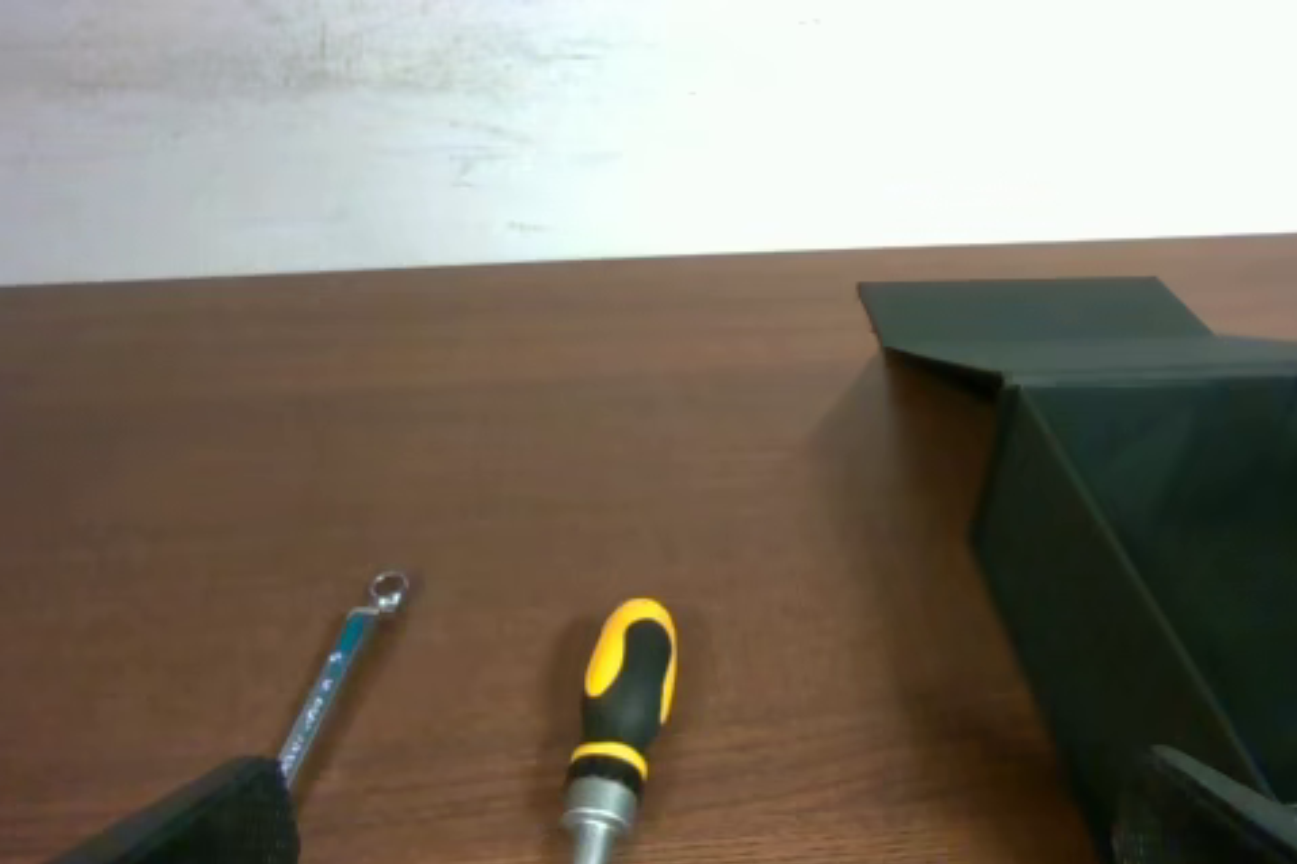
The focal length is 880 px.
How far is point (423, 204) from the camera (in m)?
0.56
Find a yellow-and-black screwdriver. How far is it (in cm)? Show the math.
Pixel: (634, 662)
Endpoints: (571, 771), (642, 784)
Size in the image = sqrt((642 - 571)^2 + (784 - 771)^2) = 72 px
Physical size: about 2.3 cm
Depth = focal length * physical size / size in the image = 880 * 2.3 / 72 = 28.1 cm
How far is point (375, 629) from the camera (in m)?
0.34
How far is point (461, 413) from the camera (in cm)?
45.5
